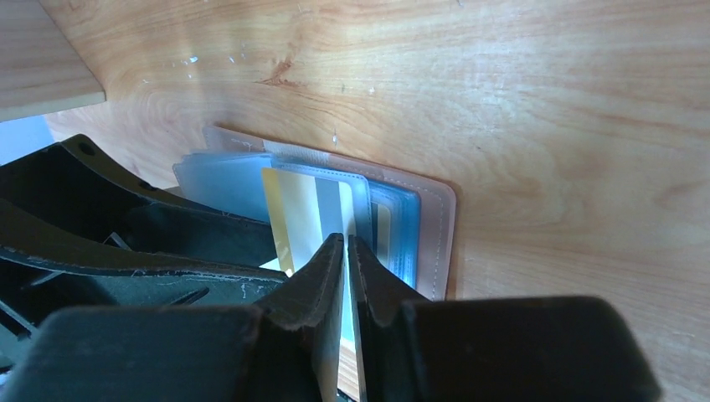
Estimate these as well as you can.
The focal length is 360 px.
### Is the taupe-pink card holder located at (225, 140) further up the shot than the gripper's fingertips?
yes

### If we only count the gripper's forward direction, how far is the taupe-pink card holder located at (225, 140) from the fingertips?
8 centimeters

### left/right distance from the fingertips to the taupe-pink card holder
left: 7 centimeters

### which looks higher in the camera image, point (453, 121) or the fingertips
point (453, 121)

